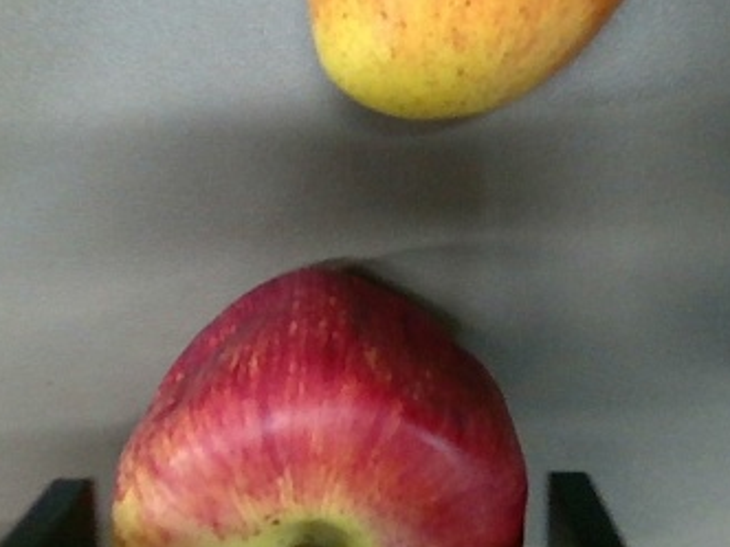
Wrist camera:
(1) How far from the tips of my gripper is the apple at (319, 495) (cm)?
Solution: 4.3 cm
